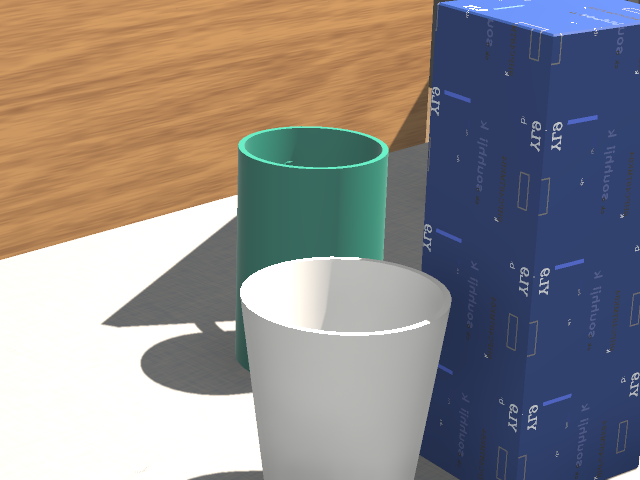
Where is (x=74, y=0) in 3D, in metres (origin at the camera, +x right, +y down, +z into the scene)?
(-0.183, -0.179, 1.190)

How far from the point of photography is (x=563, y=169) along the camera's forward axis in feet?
2.088

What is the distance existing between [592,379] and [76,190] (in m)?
0.639

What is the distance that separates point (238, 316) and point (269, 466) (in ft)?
0.532

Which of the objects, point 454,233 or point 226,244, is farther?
point 226,244

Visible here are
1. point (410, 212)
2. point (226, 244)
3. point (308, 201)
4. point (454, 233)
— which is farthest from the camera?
point (410, 212)

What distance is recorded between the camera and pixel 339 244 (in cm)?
77.5

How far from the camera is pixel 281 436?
2.119 ft

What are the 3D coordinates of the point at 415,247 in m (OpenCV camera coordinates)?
(0.059, 0.005, 0.992)

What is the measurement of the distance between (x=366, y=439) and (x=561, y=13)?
190 mm

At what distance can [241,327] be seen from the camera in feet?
2.658

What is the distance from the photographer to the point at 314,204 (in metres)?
0.765

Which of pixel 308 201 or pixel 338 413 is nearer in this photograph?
pixel 338 413

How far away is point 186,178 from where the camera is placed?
1320 millimetres

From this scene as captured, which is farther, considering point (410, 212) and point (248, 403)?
point (410, 212)

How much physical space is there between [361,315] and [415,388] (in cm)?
6.6

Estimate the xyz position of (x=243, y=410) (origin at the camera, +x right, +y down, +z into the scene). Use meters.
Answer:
(-0.037, 0.082, 0.768)

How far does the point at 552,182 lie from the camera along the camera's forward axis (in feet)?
2.083

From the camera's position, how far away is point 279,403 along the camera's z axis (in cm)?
63.9

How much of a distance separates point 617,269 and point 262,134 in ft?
0.721

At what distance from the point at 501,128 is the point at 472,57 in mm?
32

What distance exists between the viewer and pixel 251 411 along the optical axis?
0.767 meters

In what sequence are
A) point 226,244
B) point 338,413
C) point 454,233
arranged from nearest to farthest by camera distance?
point 338,413, point 454,233, point 226,244
